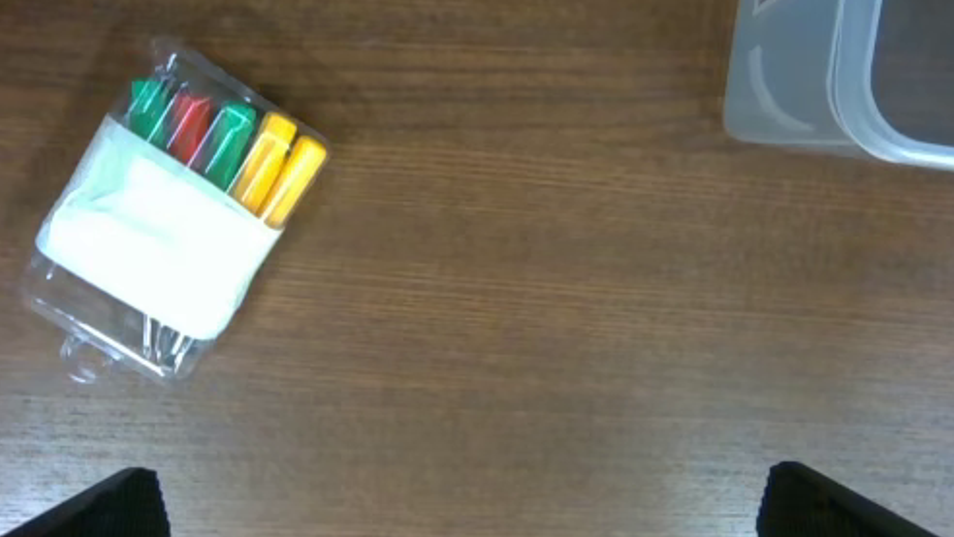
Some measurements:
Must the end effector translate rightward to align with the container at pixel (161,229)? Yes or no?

no

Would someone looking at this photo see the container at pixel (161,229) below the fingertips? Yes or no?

no

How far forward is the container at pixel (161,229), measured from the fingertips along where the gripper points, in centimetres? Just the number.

13.1

